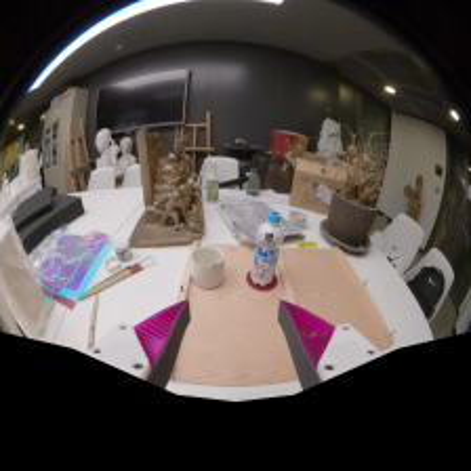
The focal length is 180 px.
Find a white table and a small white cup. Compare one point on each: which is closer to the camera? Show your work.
White table: pixel (133, 305), depth ≈ 38.4 cm
Small white cup: pixel (209, 268), depth ≈ 43.1 cm
Compare the depths: 38.4 < 43.1
Closer to the camera: white table
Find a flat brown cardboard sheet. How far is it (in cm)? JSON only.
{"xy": [253, 316], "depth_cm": 40.6}
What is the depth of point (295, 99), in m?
2.011
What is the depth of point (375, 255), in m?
0.659
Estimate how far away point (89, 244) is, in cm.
50.6
